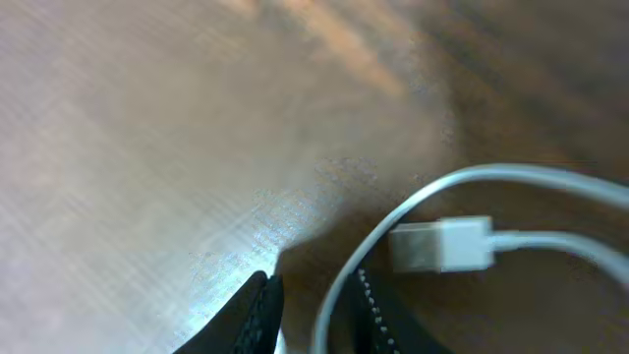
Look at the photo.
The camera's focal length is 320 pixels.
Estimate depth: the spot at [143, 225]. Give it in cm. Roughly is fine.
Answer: approx. 11 cm
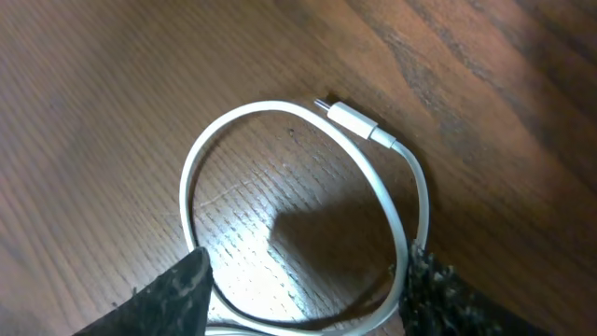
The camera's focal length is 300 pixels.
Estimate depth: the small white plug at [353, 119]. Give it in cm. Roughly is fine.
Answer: approx. 11 cm
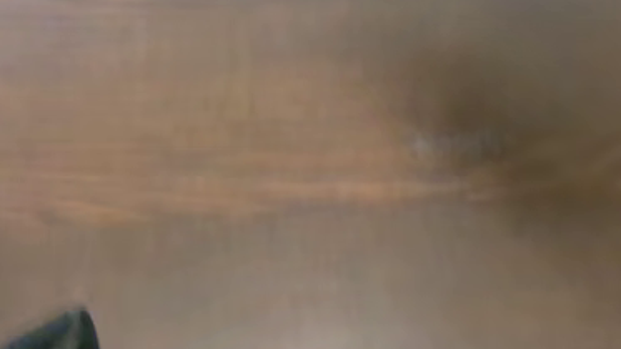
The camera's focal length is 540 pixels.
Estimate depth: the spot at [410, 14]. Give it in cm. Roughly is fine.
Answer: approx. 46 cm
